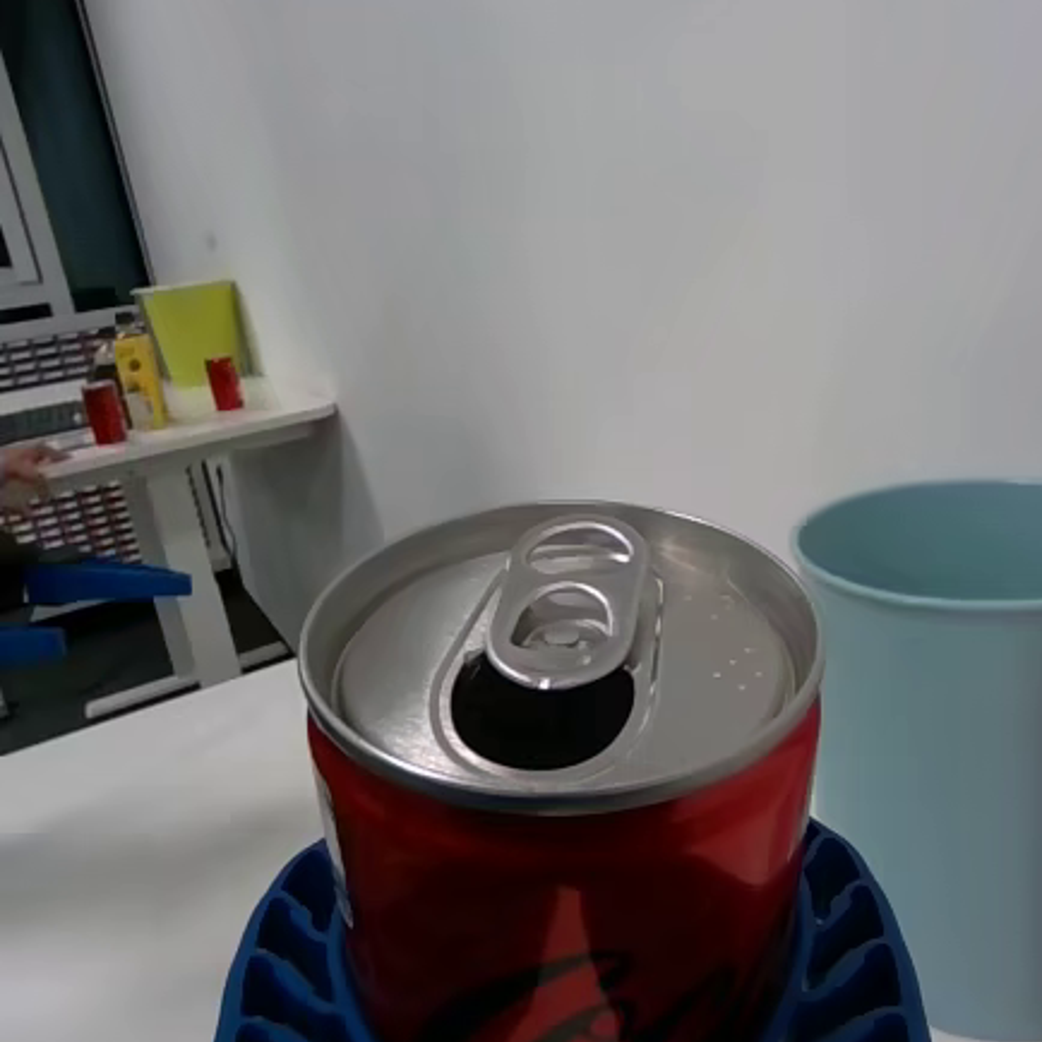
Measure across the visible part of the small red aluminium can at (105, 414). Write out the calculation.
Real size ≈ 10.5 cm
Edges: (98, 379), (111, 443)
Apparent size = √((111 − 98)² + (443 − 379)²) = 65 px
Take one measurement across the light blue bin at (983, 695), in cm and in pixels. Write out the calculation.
Real size ≈ 26.5 cm
Edges: (973, 483), (973, 1035)
Apparent size = 1035 − 483 = 552 px
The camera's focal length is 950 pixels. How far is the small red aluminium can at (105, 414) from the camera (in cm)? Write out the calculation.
Depth = focal length × real size ÷ apparent size = 950 × 10.5 ÷ 65 = 153.5 cm
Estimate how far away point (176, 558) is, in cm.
168.7
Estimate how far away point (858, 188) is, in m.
0.554
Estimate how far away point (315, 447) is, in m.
1.906
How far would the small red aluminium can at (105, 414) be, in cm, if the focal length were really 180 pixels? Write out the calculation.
Depth = focal length × real size ÷ apparent size = 180 × 10.5 ÷ 65 = 29.1 cm
